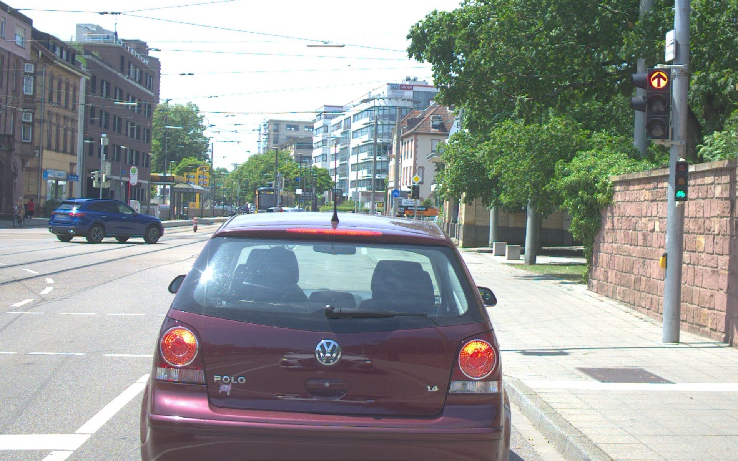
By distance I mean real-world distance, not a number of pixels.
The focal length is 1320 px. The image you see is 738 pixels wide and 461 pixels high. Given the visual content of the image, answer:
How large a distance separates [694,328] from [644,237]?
3417 millimetres

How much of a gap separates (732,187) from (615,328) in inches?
111

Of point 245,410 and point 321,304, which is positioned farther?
point 321,304

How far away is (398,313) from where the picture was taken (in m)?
5.81

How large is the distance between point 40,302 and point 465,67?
14.1 m

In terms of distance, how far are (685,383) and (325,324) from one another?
22.3 feet

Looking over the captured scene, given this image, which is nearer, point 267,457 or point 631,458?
point 267,457

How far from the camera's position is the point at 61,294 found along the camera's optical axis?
21163 mm

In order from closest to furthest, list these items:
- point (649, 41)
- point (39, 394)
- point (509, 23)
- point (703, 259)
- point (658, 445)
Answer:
point (658, 445) → point (39, 394) → point (703, 259) → point (649, 41) → point (509, 23)

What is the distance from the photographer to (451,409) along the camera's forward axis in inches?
217

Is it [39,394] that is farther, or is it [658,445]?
[39,394]

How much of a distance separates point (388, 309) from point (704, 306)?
11.6 metres

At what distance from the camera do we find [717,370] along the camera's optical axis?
12.6 m

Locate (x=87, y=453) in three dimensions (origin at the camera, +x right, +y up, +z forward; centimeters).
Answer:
(-167, -135, 786)

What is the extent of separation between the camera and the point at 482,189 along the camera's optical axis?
53.4m

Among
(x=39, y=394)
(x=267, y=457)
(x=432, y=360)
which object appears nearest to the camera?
(x=267, y=457)

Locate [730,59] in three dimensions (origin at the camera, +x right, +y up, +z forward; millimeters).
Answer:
(6074, 2755, 21979)

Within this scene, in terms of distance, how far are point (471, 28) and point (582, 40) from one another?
8.57 ft

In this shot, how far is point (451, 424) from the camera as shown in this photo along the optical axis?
540 cm

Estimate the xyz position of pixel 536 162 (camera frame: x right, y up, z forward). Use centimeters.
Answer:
(505, 188, 3925)

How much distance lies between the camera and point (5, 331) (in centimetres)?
1487

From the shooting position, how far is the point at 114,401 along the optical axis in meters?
9.83

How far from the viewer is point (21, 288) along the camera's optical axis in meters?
22.4
